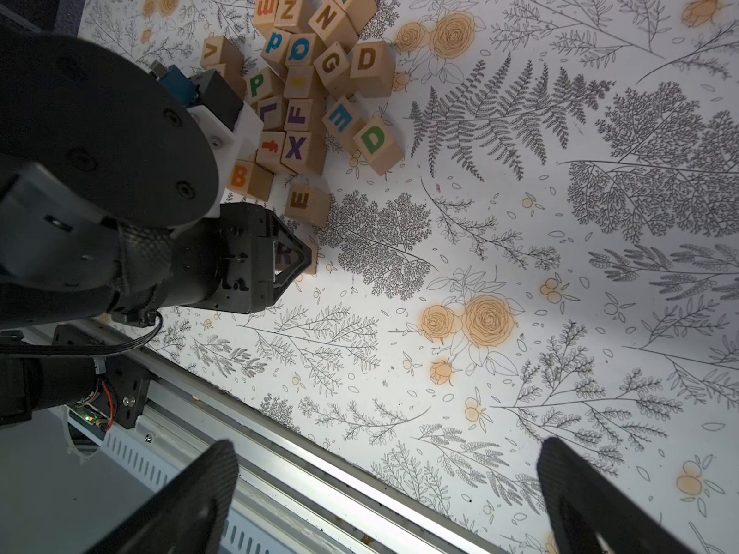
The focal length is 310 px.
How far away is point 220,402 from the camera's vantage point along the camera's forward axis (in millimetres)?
347

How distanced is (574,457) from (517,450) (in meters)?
0.17

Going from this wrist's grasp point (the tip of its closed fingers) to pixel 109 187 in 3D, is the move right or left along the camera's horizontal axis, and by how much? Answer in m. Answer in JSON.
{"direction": "left", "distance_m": 0.082}

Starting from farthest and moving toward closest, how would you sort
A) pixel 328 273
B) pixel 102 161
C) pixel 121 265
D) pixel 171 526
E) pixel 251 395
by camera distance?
pixel 251 395 → pixel 328 273 → pixel 121 265 → pixel 102 161 → pixel 171 526

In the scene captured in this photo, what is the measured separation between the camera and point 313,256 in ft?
1.02

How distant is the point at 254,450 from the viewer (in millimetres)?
323

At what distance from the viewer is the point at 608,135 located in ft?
0.73

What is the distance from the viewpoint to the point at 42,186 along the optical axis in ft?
0.29

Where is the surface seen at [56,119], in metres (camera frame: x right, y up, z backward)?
(-0.084, 0.040, -0.088)

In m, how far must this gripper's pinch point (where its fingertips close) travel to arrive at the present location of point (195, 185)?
0.11

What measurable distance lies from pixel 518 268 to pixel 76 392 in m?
0.52

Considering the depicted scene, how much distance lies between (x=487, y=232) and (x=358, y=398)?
17.6 centimetres

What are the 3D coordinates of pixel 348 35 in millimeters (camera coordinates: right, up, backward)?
(-19, 219, -304)

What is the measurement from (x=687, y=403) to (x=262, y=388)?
1.133 ft

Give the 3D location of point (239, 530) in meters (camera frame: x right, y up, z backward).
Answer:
(-0.130, -0.239, -0.319)

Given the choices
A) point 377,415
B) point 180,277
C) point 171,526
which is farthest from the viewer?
point 377,415

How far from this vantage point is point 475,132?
0.26m

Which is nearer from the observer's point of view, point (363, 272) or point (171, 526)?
point (171, 526)

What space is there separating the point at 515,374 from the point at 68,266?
0.852 feet

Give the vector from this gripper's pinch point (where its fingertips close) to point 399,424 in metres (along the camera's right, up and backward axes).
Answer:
(0.021, -0.068, -0.172)

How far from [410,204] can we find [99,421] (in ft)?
1.50

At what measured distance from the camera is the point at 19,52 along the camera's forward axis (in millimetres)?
85

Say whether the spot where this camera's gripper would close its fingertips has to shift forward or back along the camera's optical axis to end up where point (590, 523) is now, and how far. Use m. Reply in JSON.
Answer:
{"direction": "back", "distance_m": 0.022}

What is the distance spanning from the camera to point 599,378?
0.21 meters

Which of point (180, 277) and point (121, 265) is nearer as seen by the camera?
point (121, 265)

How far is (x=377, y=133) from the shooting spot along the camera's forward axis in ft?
0.87
